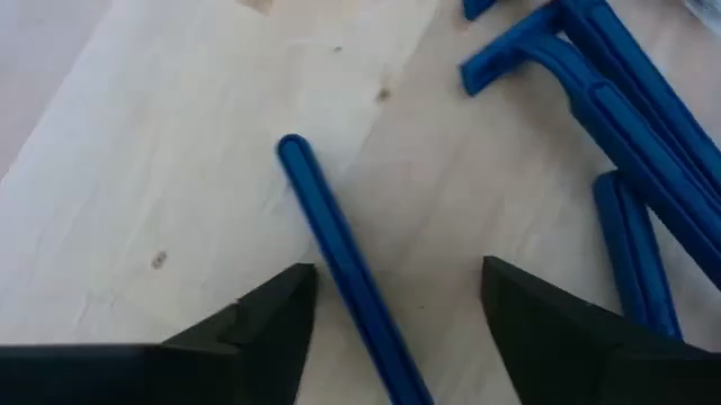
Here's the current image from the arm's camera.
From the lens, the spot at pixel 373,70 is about 10.6 centimetres away.
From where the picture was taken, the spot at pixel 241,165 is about 10.6 centimetres away.
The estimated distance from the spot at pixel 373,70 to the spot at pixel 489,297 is 7.2 centimetres.
